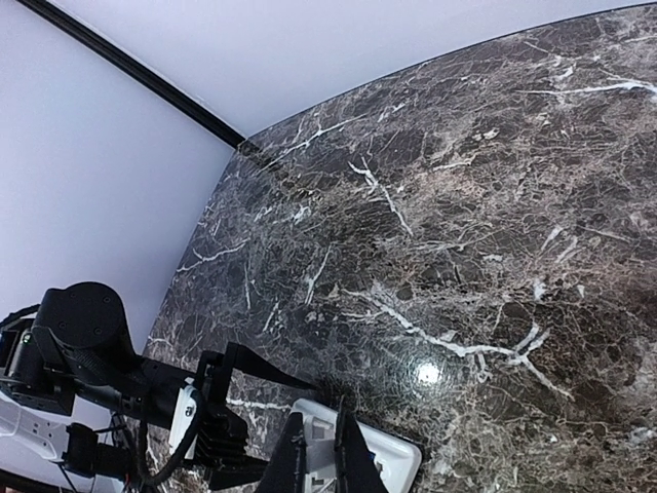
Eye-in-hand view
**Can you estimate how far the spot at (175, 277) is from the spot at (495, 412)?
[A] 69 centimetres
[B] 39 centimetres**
A

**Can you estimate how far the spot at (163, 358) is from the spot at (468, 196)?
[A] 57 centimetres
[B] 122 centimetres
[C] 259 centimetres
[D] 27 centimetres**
A

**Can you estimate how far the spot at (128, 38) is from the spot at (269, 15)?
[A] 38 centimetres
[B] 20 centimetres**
A

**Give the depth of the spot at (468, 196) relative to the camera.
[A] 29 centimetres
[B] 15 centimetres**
A

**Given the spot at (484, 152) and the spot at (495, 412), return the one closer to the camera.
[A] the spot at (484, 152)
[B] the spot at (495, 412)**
B

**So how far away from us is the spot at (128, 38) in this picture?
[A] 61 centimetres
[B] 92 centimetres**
A

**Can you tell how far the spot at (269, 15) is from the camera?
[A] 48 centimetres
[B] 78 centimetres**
A

